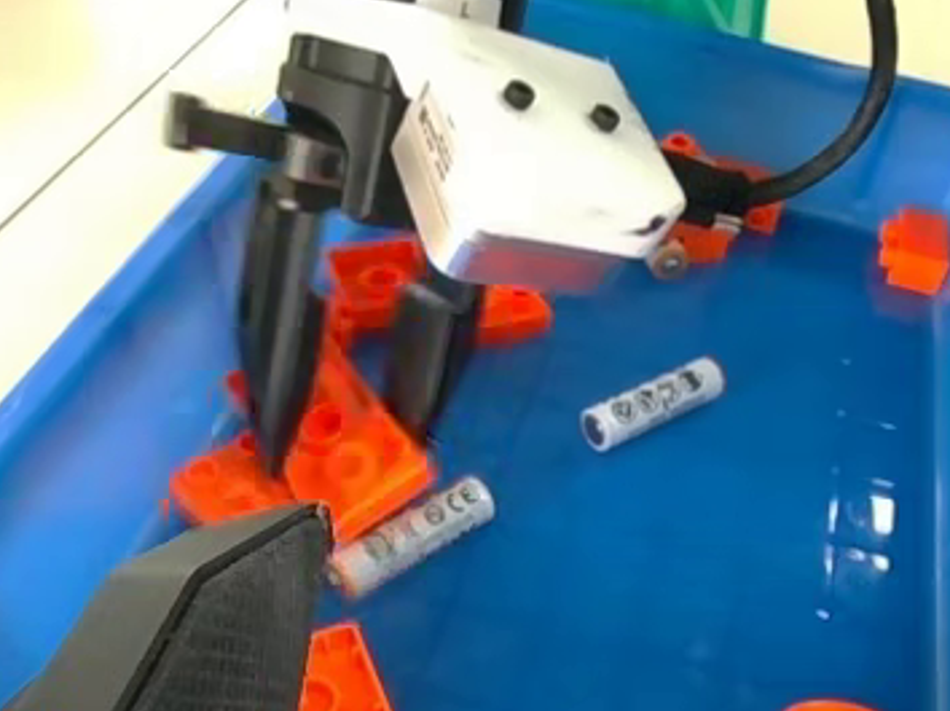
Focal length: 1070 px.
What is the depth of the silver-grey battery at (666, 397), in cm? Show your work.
True size ≈ 4.5 cm
Endpoints: (586, 434), (721, 372)
Apparent size = √((721 - 586)² + (434 - 372)²) = 149 px
Distance = focal length · true size / apparent size = 1070 · 4.5 / 149 = 32.3 cm
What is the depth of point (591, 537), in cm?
28.4
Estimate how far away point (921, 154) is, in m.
0.38
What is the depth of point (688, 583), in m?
0.28
